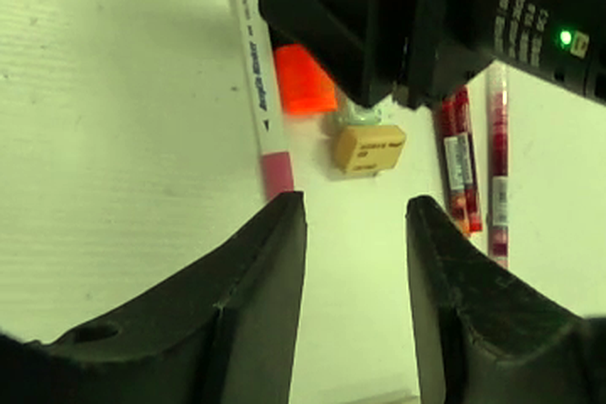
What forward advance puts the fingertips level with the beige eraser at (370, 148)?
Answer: 0.12 m more.
